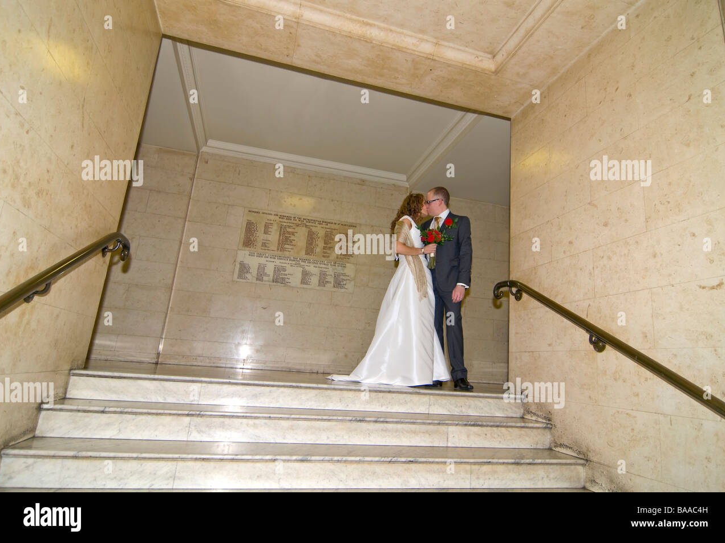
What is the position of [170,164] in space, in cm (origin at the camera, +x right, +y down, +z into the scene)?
(-326, -182, 704)

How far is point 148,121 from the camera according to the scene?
6.41 meters

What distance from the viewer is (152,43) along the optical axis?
12.4 ft

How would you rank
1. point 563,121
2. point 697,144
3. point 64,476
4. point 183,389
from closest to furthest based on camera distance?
point 64,476, point 697,144, point 183,389, point 563,121

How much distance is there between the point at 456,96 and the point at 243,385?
11.9 ft

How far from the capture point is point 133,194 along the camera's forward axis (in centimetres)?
686

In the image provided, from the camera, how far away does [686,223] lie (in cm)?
246

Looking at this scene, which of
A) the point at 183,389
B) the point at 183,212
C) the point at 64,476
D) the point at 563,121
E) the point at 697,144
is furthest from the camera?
the point at 183,212

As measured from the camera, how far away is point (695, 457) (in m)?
2.18

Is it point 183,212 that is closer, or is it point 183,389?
point 183,389

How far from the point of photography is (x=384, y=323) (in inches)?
161

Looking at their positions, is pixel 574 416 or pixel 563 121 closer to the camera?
pixel 574 416

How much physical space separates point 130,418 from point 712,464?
3.21 m

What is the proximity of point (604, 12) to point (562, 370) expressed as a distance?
2866 mm

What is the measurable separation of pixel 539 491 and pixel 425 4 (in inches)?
151

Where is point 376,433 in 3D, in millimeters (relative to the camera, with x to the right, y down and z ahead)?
(93, 1107, 2810)

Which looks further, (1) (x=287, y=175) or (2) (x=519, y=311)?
(1) (x=287, y=175)

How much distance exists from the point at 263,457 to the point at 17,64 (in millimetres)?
2246

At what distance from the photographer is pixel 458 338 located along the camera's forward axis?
4036mm

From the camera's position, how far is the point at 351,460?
241cm

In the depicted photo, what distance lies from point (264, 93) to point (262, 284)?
2.99 meters

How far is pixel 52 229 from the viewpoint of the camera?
240cm

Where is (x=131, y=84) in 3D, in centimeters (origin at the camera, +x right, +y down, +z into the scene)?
(-189, -153, 338)
